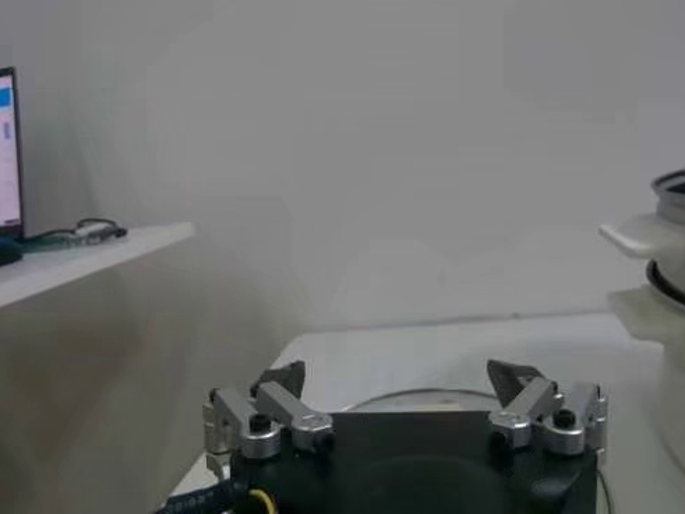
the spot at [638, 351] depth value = 51.9 centimeters
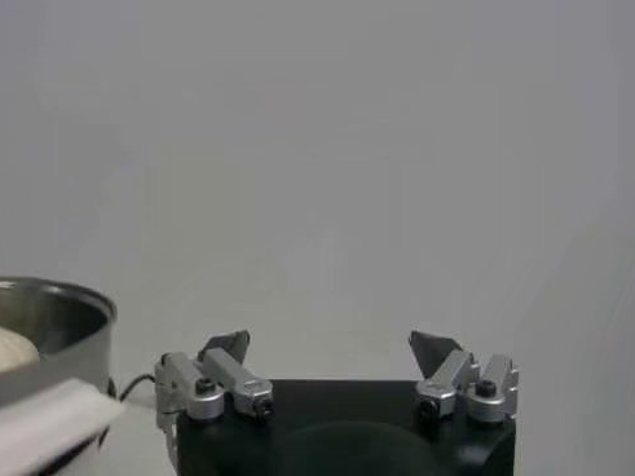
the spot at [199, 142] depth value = 57.3 centimeters
